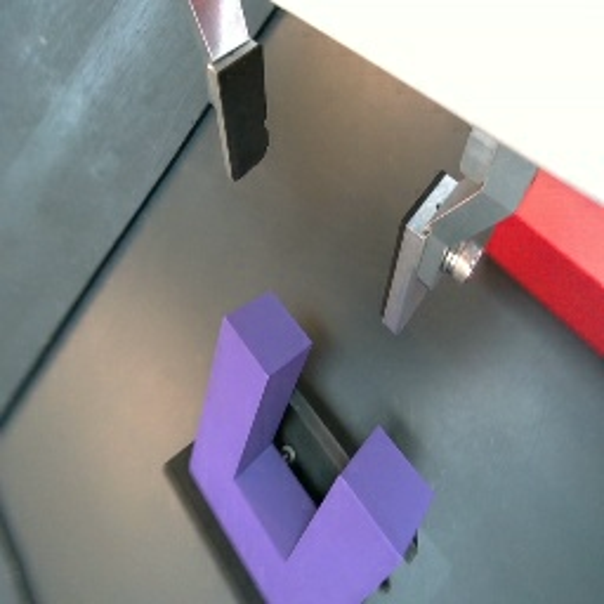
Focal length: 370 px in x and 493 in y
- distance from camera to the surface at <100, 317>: 301 millimetres
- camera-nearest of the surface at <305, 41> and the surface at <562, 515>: the surface at <562, 515>
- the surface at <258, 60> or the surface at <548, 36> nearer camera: the surface at <548, 36>
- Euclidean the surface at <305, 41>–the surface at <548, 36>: 272 millimetres
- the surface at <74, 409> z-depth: 293 millimetres
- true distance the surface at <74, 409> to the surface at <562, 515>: 334 millimetres
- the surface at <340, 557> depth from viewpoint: 146 millimetres
